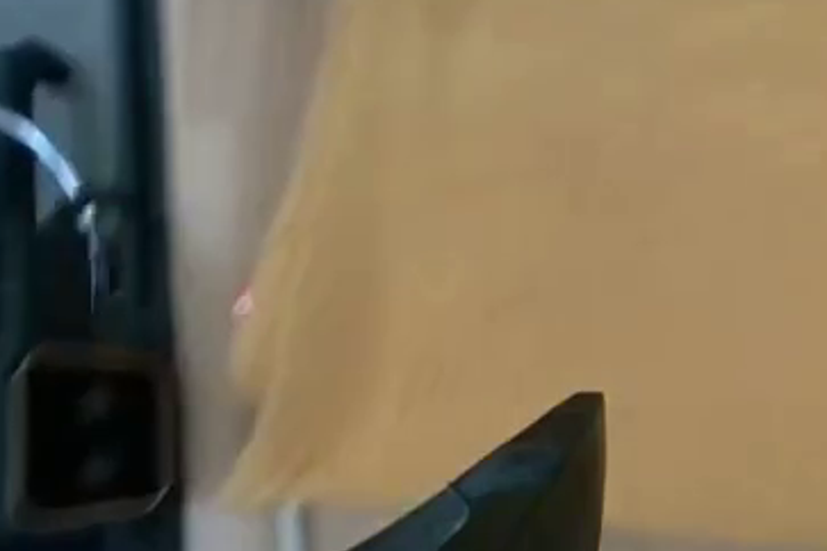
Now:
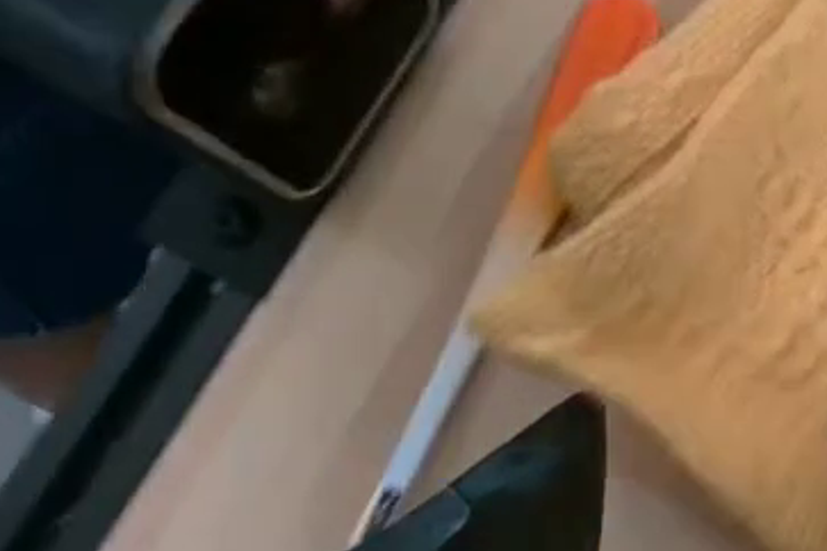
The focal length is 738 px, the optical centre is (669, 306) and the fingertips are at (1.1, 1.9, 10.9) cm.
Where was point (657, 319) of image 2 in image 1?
[326, 446]
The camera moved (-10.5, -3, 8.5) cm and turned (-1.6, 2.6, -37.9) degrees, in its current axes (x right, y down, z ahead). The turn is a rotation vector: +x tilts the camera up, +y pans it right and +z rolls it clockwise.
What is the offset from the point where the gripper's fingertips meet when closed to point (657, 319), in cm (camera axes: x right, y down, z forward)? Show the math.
In image 1: (326, 446)
Lens distortion: small
Without the rotation = (326, 446) rotated by (1.6, -2.6, 37.9) degrees = (279, 173)
Shift in x = 279 − 657 = -378 px
Pixels from centre = 279 − 669 = -390 px
Depth = (focal length × move right − pixels from centre × move ahead) ÷ shift = (738 × (-10.5) − (-390) × 8.5) ÷ (-378) = (-7749 − (-3315)) ÷ (-378) = -4434 ÷ (-378) = 11.7 cm
Right of the camera = (x − centre x) × depth ÷ focal length = (657 − 669) × 11.7 ÷ 738 = -0.2 cm
Down from the camera = (y − centre y) × depth ÷ focal length = (319 − 306) × 11.7 ÷ 738 = 0.2 cm
From the fingertips = (right, down, depth) − fingertips = (-0.2, 0.2, 11.7) − (1.1, 1.9, 10.9) = (-1.3, -1.7, 0.8) cm
Between the fingers? maybe
